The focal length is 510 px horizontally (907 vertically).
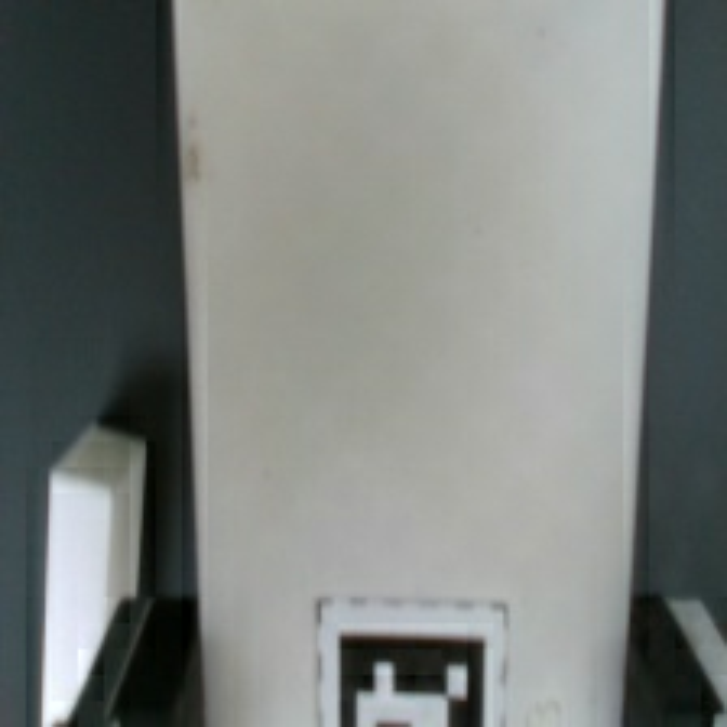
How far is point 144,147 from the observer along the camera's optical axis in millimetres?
189

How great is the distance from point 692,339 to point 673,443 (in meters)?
0.025

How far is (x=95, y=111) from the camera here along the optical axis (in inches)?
7.32

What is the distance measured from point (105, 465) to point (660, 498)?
21.8cm

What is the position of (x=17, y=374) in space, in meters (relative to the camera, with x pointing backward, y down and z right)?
(-0.199, 0.004, -0.136)

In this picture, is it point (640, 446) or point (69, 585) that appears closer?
point (69, 585)

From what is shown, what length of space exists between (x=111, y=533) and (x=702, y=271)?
229mm

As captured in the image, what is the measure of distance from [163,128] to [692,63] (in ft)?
0.641

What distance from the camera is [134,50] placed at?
18.5 cm

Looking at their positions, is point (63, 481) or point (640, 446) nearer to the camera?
point (63, 481)

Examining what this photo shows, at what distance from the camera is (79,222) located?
19.2 cm

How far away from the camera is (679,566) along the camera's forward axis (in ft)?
0.710

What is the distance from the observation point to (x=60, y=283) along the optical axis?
0.640ft

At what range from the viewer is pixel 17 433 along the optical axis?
0.202 metres

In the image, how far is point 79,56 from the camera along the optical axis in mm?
182

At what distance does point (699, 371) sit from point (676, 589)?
2.11 inches

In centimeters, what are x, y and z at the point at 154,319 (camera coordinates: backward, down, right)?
(-19.8, -0.8, -8.3)

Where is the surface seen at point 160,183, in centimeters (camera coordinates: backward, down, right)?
(-19.2, -3.7, -7.8)

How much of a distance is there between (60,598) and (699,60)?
257mm

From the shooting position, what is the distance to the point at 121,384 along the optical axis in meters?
0.201
